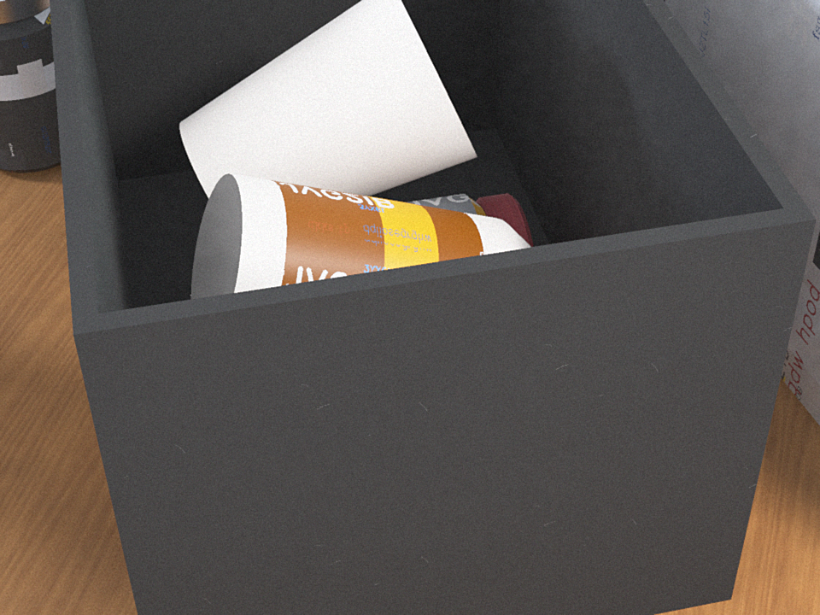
What's the z-distance of the cup @ column 335, row 112 from the camera (inches)? Answer in JSON. Answer: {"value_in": 20.3}
The surface at column 225, row 176: less than 10 inches from camera? Answer in JSON. Answer: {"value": false}
How far is the surface at column 686, row 75 from me, looking through this camera (inches)? Answer in JSON. Answer: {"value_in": 17.8}
What depth does the camera see the surface at column 129, row 191 at (inches)? Answer in JSON. Answer: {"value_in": 26.8}
I want to know how far the surface at column 182, row 310 is from the cup @ column 335, row 112. Use inches. Answer in JSON. Answer: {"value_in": 6.6}
distance camera the surface at column 584, row 556
Use inches. Answer in JSON. Answer: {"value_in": 18.5}
Judging from the image, how far is the surface at column 129, row 191 from the surface at column 225, row 176 (inches)? Answer in JSON. Answer: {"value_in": 7.8}
From where this photo was taken, how far away is the surface at column 182, row 310 (inches)? Answer in JSON. Answer: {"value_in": 14.5}
